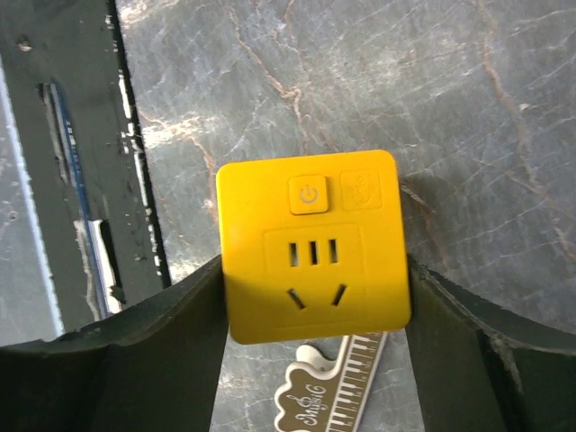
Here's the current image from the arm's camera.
**Confirm or deny: the plug at (310, 207) is wider than 4 centimetres. (yes/no)**
Yes

